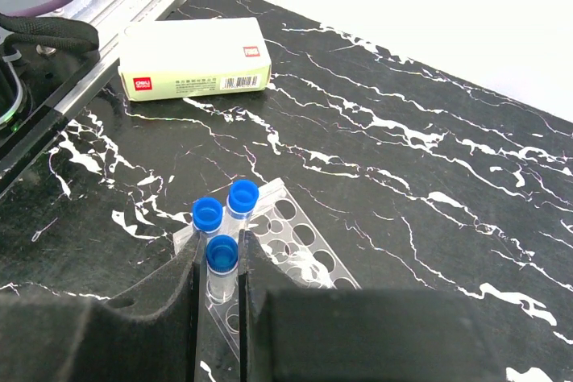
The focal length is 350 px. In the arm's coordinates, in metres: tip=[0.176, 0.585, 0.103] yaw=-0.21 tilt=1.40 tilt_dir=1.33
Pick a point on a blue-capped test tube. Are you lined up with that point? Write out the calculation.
Blue-capped test tube: pixel (244, 193)
Going straight down, the gripper lands at: (223, 238)
Gap right in the image ≈ 0.008 m
Gap up in the image ≈ 0.016 m
Image right, in the arm's axes = (cos(yaw), sin(yaw)) = (cos(-0.21), sin(-0.21)) = (0.978, -0.208)
Image up, in the arm's axes = (-sin(yaw), cos(yaw)) = (0.208, 0.978)
Move = gap right × image right + gap up × image up = 0.008 × (0.978, -0.208) + 0.016 × (0.208, 0.978) = (0.011, 0.014) m
Goal = tip + move = (0.176, 0.585) + (0.011, 0.014) = (0.187, 0.599) m
Length of the move = √(0.011² + 0.014²) = 0.018 m
Lined up (within 0.02 m)? 0.018 < 0.02, so yes
